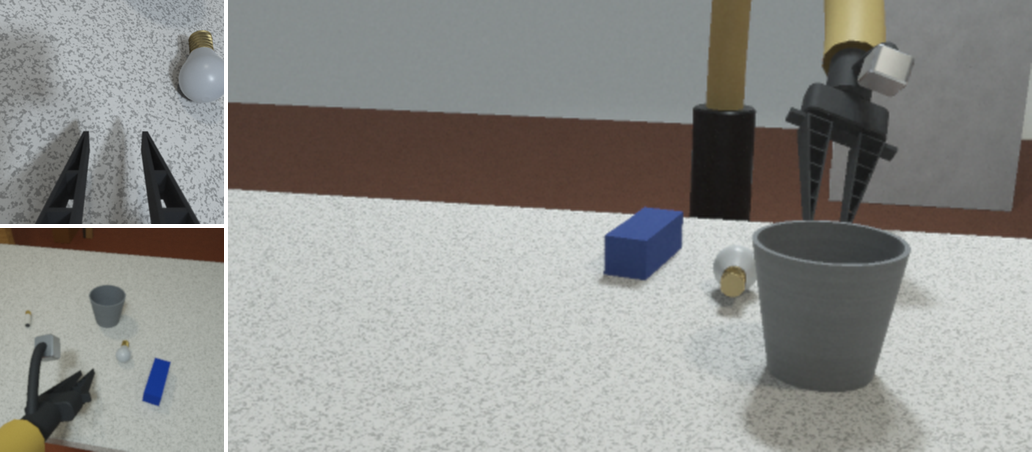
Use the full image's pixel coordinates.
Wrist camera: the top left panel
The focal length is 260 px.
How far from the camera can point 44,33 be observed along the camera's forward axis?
0.542ft

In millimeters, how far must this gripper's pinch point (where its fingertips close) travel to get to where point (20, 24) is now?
99

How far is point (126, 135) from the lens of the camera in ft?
0.501

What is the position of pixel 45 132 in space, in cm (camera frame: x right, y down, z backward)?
(-3.5, 1.1, -13.7)

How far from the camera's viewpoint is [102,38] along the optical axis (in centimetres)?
18.0

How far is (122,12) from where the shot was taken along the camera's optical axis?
0.651 feet

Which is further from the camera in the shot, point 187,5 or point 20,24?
point 187,5

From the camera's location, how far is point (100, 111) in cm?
15.4

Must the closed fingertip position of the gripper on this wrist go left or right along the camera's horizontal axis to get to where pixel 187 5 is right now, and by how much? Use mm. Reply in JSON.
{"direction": "right", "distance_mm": 66}

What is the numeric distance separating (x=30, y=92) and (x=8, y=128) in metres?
0.024

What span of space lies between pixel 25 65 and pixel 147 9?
114 millimetres

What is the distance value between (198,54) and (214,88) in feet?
0.085

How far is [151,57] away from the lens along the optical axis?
0.617ft

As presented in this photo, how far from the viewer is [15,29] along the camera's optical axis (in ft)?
0.522

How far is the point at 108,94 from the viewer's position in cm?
16.1

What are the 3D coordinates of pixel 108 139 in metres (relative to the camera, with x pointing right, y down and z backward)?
(-0.002, 0.016, -0.148)

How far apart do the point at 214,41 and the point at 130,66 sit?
0.303ft

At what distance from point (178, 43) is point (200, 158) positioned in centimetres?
9.3

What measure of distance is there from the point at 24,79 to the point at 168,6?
5.63 inches

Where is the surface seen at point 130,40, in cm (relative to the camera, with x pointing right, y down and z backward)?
(1.3, -5.2, -18.8)

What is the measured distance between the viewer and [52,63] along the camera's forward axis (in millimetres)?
157
